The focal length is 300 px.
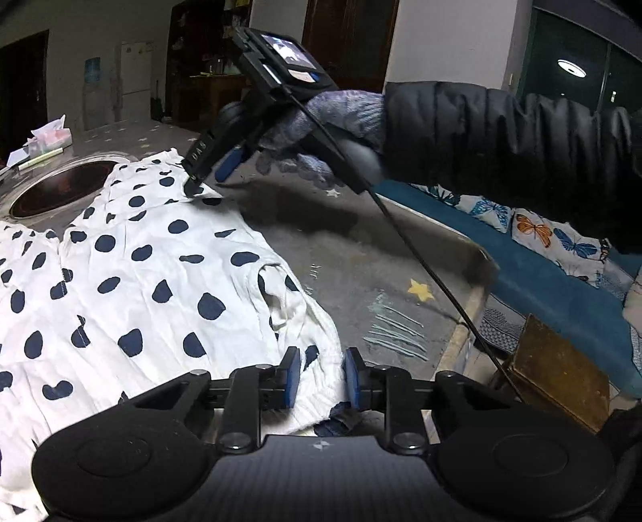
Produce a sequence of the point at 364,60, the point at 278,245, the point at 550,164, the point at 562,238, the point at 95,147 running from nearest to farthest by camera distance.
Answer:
the point at 550,164 → the point at 278,245 → the point at 95,147 → the point at 562,238 → the point at 364,60

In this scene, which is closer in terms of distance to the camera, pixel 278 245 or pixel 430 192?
pixel 278 245

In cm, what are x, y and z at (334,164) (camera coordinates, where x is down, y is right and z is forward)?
(-9.9, 0.9, 23.8)

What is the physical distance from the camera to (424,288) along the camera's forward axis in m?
0.252

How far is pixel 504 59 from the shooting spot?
1113 mm

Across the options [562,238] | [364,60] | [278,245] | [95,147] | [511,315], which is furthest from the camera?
[364,60]

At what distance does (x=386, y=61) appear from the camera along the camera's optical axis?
1.590m

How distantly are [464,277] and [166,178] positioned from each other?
1.216 ft

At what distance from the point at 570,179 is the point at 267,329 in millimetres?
248

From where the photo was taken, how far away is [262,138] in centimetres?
23.7

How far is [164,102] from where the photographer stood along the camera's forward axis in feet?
11.765

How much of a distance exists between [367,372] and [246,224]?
0.211 meters

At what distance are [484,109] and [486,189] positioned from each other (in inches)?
2.67

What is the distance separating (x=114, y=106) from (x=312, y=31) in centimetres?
333.7

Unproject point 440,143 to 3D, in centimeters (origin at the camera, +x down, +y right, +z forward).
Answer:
(-10.6, 8.9, 19.8)

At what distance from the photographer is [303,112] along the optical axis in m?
0.204

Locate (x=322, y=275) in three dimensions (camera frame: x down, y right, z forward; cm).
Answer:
(-0.6, -0.1, 24.6)

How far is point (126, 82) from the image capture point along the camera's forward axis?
279.7 cm

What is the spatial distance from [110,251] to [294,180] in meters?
0.267

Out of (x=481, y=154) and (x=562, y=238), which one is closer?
(x=481, y=154)

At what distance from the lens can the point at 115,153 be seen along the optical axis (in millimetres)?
466

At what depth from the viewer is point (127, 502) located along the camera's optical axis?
3.3cm
